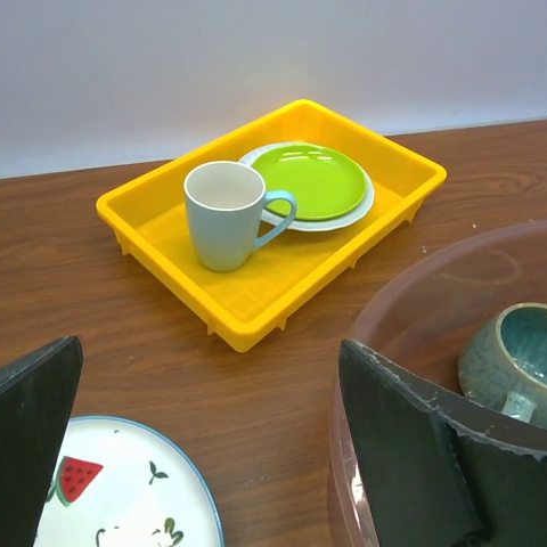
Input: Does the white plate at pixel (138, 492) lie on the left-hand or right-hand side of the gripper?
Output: left
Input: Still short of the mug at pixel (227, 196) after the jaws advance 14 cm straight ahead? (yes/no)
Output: yes
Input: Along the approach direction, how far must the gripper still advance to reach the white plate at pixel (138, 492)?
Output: around 1.7 cm
